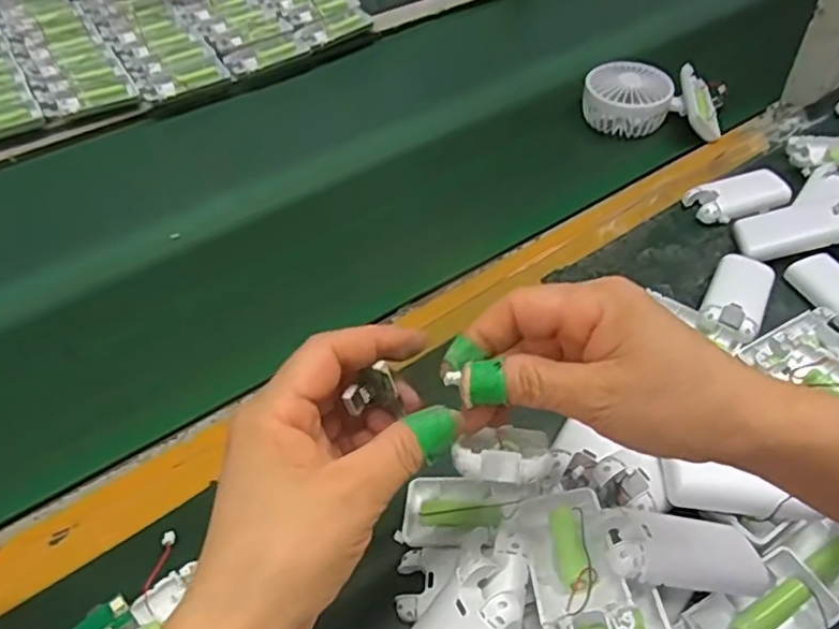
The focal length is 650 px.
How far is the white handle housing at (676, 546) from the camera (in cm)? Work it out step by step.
Edges: (605, 544), (768, 568)
Real size ≈ 8.7 cm
Size in the image = √((768 - 605)² + (568 - 544)²) = 165 px
Depth = focal length × real size / size in the image = 650 × 8.7 / 165 = 34.3 cm
